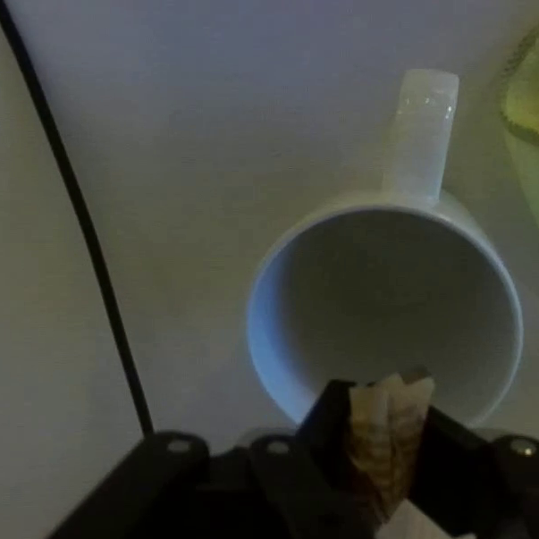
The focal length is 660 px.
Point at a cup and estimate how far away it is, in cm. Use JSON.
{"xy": [356, 291], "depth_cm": 27.2}
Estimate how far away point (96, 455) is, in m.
0.39
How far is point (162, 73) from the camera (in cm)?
29.3
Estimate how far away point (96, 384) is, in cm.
37.2
